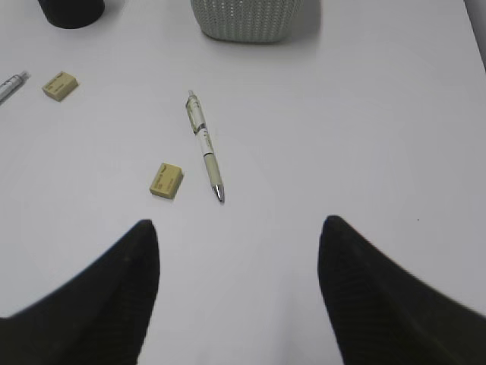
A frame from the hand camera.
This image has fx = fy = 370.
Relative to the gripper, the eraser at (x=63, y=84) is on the left.
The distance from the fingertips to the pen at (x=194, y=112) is 313 mm.
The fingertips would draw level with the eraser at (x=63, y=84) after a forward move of 333 mm.
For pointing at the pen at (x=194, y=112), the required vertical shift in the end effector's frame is down.
